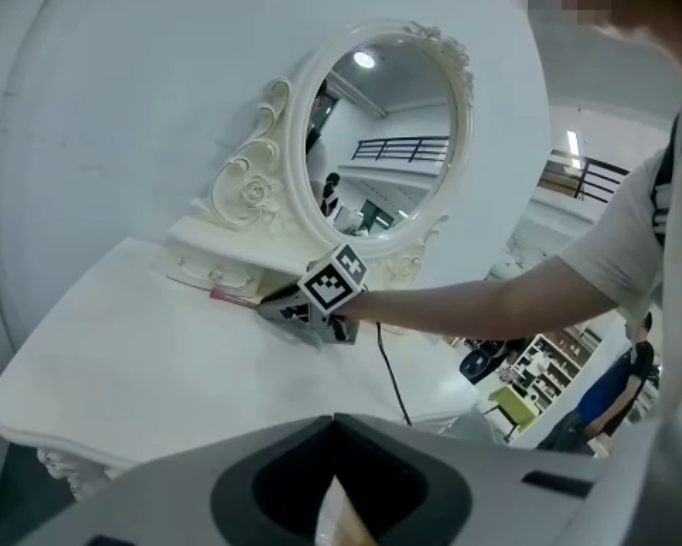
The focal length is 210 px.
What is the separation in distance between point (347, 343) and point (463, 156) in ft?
2.205

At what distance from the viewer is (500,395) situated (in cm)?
224.3

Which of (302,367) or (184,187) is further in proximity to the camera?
(184,187)

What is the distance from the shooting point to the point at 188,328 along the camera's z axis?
250 mm

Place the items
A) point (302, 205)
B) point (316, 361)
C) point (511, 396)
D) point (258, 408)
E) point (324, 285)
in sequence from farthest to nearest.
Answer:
point (511, 396)
point (302, 205)
point (316, 361)
point (324, 285)
point (258, 408)

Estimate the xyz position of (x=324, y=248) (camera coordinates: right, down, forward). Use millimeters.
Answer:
(-42, -65, 557)

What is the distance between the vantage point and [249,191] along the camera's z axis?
0.414m

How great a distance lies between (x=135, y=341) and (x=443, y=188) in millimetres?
820

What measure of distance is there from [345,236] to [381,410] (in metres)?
0.427

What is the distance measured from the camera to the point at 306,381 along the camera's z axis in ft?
0.911

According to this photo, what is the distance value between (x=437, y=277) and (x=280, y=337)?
0.699 metres

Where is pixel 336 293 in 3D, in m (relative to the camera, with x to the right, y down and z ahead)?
(-0.007, 0.029, 0.300)

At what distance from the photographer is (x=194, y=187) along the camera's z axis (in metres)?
0.408

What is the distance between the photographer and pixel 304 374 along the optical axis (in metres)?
0.291

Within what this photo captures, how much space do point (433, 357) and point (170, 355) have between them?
0.702 meters

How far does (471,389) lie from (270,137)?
856 mm

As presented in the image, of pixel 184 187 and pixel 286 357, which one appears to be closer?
pixel 286 357

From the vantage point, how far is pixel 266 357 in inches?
11.20

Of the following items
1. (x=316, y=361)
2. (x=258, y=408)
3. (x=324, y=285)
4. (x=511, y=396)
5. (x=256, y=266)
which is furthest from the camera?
(x=511, y=396)

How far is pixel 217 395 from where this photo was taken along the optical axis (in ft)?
0.609

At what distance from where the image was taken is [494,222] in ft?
2.845

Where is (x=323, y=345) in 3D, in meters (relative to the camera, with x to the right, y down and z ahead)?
(-0.033, 0.138, 0.387)

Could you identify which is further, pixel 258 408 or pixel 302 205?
pixel 302 205
